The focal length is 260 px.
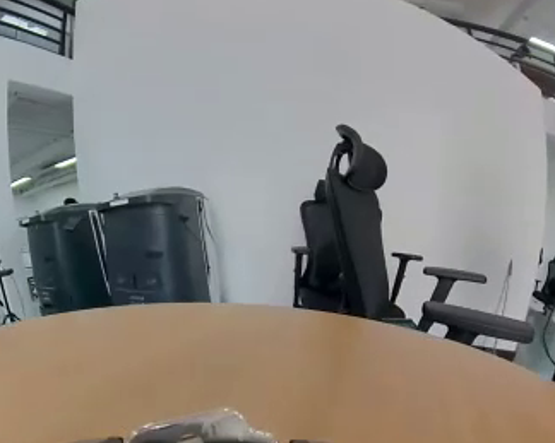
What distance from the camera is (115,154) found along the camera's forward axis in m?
2.16

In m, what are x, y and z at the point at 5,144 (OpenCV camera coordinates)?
(-2.095, -0.854, 1.486)

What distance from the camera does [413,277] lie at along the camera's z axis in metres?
1.85

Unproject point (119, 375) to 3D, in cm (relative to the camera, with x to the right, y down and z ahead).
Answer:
(-14.3, 13.6, 17.7)

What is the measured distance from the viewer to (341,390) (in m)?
0.19

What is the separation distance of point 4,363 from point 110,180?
2444 mm

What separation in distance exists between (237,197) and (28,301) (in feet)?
6.28

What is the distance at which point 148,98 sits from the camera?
207.8 centimetres

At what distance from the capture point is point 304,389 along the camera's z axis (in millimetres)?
192

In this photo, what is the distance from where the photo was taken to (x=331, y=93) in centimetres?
190.0

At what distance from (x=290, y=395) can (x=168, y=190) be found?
1479 millimetres

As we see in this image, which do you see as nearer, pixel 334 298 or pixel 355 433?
pixel 355 433

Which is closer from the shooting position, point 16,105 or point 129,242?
point 129,242

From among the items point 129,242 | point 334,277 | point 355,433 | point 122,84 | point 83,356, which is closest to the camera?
point 355,433

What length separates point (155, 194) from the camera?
1.32m

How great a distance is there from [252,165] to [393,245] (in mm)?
1132

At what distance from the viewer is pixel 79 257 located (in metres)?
1.52

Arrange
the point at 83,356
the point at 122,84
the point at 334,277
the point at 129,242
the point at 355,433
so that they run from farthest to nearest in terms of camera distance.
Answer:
1. the point at 122,84
2. the point at 334,277
3. the point at 129,242
4. the point at 83,356
5. the point at 355,433

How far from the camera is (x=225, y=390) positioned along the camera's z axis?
6.99 inches

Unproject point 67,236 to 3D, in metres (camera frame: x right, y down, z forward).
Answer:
(-1.429, 0.011, 1.454)

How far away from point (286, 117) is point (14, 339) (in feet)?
6.47

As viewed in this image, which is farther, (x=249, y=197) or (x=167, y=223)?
(x=249, y=197)

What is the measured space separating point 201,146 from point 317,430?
2.09 metres
